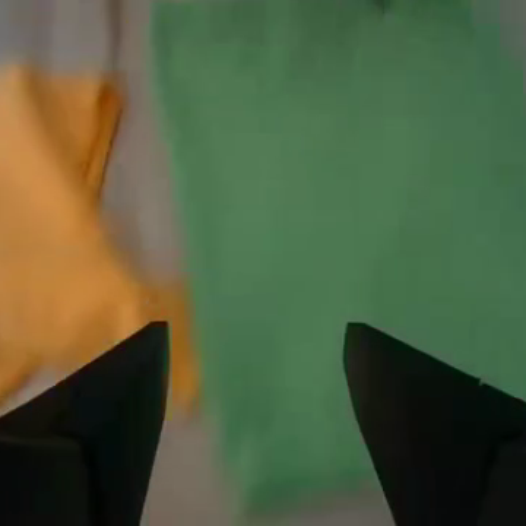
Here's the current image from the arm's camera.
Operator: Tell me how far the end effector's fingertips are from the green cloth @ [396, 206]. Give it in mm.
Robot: approx. 139 mm
